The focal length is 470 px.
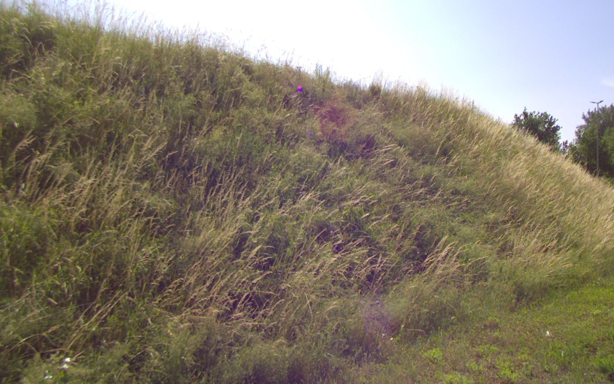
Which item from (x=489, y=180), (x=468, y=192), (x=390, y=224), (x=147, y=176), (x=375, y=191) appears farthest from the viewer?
(x=489, y=180)

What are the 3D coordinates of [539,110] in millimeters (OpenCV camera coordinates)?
(33295, -11218, 65865)

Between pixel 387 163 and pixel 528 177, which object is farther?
pixel 528 177

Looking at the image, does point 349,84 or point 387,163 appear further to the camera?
point 349,84

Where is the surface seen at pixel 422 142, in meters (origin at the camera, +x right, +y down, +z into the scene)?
(3.00, -1.23, 11.95)

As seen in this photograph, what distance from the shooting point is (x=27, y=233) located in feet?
14.8

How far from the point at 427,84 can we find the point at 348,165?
11.3 m

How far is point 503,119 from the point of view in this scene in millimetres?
19606

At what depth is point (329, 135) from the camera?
10043 millimetres

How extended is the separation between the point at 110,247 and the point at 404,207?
4.95m

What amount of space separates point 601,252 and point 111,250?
29.6ft

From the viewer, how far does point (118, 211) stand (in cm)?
564

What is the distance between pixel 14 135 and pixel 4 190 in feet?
3.42

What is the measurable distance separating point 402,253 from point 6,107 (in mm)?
5462

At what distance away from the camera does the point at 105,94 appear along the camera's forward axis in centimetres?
661

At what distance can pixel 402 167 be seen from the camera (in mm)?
9843

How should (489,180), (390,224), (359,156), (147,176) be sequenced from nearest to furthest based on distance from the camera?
(147,176) → (390,224) → (359,156) → (489,180)

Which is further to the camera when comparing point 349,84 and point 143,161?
point 349,84

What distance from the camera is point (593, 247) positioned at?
9526 mm

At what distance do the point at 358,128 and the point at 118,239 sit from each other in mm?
6824

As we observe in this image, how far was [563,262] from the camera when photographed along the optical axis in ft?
25.2

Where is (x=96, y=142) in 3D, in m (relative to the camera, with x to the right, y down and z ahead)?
(-2.99, -0.68, 6.71)

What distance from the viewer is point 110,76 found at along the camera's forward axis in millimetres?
8367
